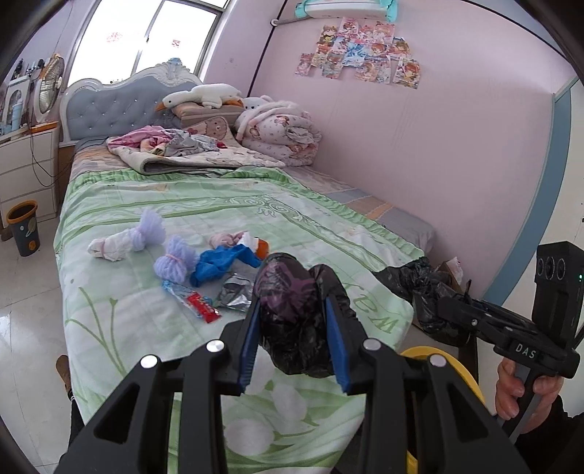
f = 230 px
### How far is the spot at pixel <236, 120> from where the picture was taken?
Roughly 5.3ft.

### Distance of the spot at pixel <201, 249> from the lens?
Roughly 1.3ft.

### Estimate depth: the spot at pixel <166, 106>.
Roughly 4.4ft.

